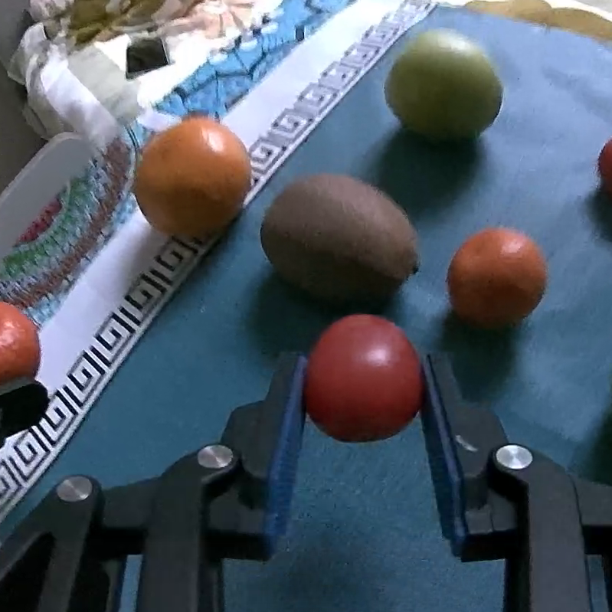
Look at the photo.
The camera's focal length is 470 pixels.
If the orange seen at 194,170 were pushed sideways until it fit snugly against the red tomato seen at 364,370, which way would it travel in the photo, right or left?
Right
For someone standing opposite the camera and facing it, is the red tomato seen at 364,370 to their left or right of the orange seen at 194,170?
Left
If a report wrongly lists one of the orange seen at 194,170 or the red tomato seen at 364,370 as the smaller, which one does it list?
The orange
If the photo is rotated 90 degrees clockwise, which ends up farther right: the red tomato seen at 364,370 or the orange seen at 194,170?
The orange
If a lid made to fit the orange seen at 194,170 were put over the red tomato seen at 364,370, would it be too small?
No
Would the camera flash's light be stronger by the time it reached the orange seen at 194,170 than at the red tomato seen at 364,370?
No
